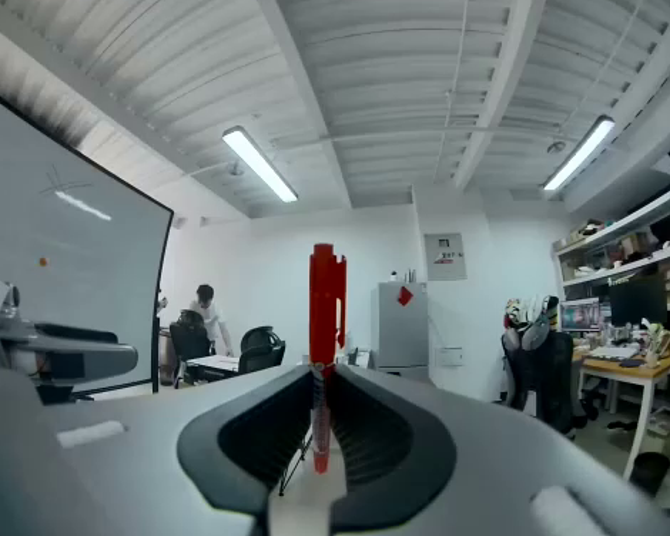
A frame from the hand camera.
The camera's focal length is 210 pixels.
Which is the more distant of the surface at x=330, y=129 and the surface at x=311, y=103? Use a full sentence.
Of the surface at x=330, y=129 and the surface at x=311, y=103, the more distant from the viewpoint is the surface at x=330, y=129.
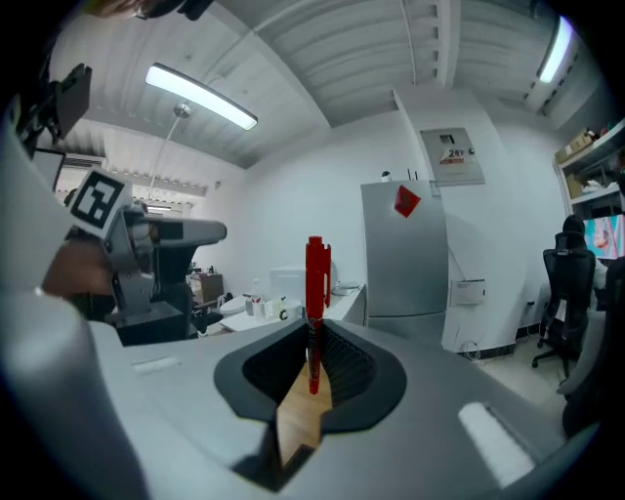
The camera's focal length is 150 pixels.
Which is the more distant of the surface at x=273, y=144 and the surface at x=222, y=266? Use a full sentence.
Of the surface at x=273, y=144 and the surface at x=222, y=266, the more distant from the viewpoint is the surface at x=222, y=266.
